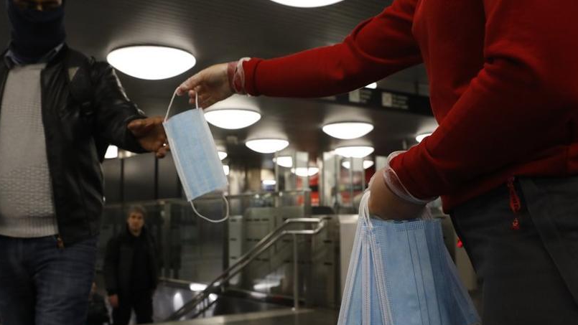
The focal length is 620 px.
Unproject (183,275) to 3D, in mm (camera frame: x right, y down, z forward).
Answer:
(-2211, 2360, 12876)

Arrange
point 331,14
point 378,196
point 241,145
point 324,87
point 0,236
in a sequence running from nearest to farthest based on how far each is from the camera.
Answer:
point 378,196
point 324,87
point 0,236
point 331,14
point 241,145

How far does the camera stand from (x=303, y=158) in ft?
55.5

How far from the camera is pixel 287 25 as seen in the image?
288 inches

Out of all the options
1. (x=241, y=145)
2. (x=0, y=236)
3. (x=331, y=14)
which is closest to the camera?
(x=0, y=236)

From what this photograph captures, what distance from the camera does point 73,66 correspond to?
2122mm

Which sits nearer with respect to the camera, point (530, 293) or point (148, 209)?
point (530, 293)

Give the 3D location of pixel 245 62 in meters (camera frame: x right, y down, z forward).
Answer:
(-0.10, -0.23, 1.43)

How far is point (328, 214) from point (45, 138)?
1110 cm

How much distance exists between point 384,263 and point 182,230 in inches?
483

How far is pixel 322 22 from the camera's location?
7.18 m

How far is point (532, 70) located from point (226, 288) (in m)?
9.96

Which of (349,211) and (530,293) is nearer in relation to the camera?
(530,293)

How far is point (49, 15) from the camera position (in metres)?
2.09

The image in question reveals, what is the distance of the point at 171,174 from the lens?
17.9m

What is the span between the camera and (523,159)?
829mm

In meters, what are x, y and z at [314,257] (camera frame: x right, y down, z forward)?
(0.33, 1.24, 8.05)

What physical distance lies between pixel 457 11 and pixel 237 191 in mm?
18806

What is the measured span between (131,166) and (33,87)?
17.6m

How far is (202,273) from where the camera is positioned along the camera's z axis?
12.4 m

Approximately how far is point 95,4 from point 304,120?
23.5 feet

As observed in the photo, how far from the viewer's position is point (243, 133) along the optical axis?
15.0m

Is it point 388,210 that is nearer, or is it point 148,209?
point 388,210
